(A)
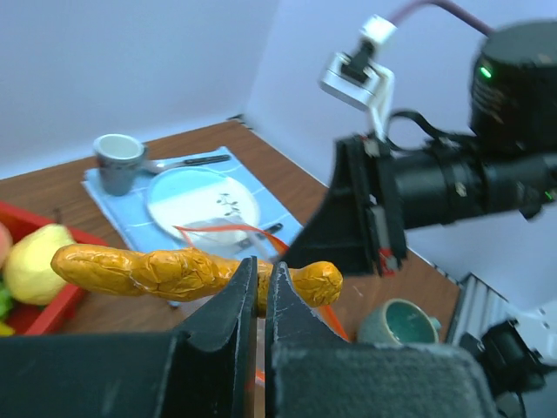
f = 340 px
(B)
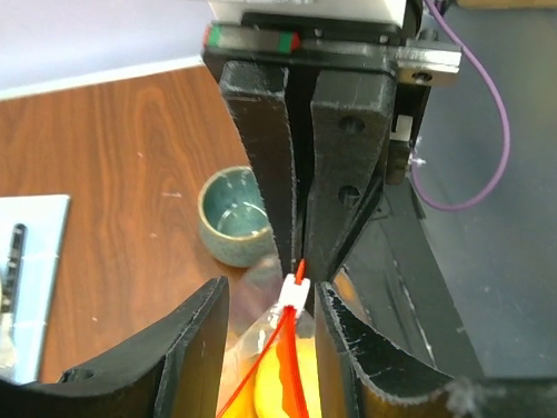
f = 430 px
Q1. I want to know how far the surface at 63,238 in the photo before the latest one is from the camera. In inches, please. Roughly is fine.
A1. The surface at 63,238 in the photo before the latest one sits about 15 inches away.

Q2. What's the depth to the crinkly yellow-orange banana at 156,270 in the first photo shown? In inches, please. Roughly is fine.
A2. Close to 6 inches.

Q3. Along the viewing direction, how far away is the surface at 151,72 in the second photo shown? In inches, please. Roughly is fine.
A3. It's 27 inches away.

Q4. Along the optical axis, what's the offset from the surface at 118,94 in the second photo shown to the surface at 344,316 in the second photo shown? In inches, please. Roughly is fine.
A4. Around -22 inches, I think.

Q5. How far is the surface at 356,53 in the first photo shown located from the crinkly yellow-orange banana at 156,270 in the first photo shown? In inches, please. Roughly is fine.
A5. I'd say 7 inches.

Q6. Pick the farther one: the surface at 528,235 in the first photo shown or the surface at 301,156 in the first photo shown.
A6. The surface at 301,156 in the first photo shown is further.

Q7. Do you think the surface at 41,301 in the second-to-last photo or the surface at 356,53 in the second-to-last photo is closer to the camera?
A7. Pretty sure it's the surface at 356,53 in the second-to-last photo.

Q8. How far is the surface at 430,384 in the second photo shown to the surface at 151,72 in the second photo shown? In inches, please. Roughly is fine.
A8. Estimated: 28 inches.

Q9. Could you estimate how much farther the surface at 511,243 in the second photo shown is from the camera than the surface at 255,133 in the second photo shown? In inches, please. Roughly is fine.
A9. Close to 15 inches.

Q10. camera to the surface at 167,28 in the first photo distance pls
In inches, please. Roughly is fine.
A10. 24 inches or so.

